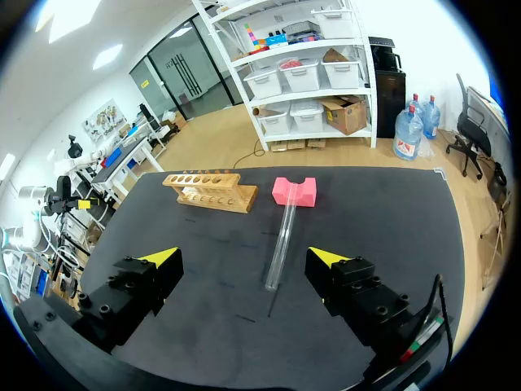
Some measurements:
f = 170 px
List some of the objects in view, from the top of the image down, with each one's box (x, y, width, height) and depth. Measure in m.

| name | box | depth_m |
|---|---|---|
| white plastic storage bin | [279, 59, 41, 33] | 1.074 |
| white plastic storage bin | [321, 61, 40, 28] | 0.927 |
| white plastic storage bin | [243, 67, 39, 32] | 1.230 |
| white metal shelf | [250, 79, 121, 28] | 1.090 |
| brown cardboard box | [320, 96, 47, 39] | 1.139 |
| white plastic storage bin | [290, 100, 34, 34] | 1.339 |
| white plastic storage bin | [259, 102, 33, 33] | 1.533 |
| white metal shelf | [264, 123, 108, 19] | 1.384 |
| white desk | [92, 138, 72, 58] | 1.270 |
| brown cardboard box | [307, 138, 19, 10] | 1.550 |
| wooden test tube rack | [163, 174, 95, 39] | 0.419 |
| pink foam block | [272, 177, 45, 30] | 0.302 |

